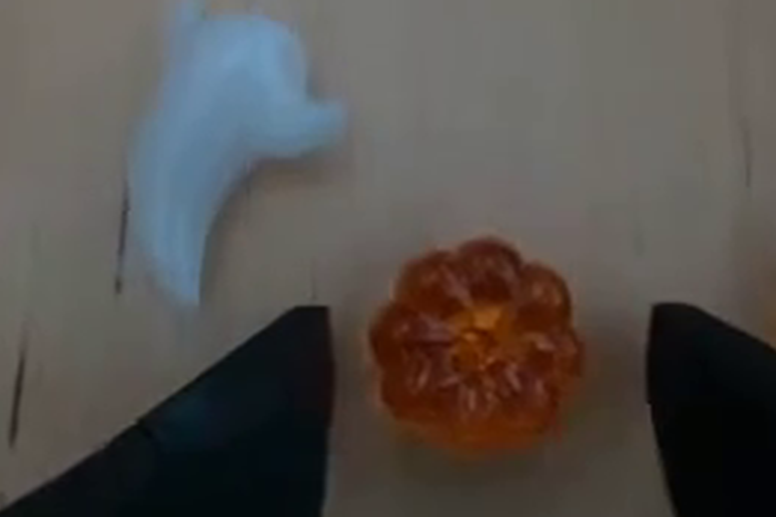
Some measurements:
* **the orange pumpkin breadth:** 0.8 inches
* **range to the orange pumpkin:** 3.9 inches
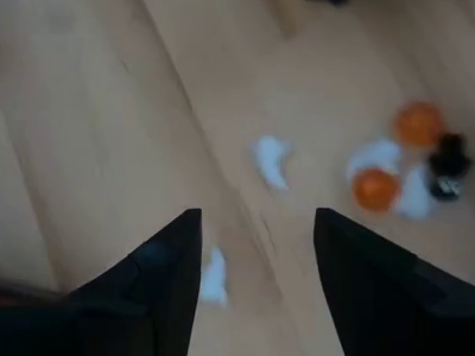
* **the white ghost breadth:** 0.7 inches
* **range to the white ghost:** 8.8 inches
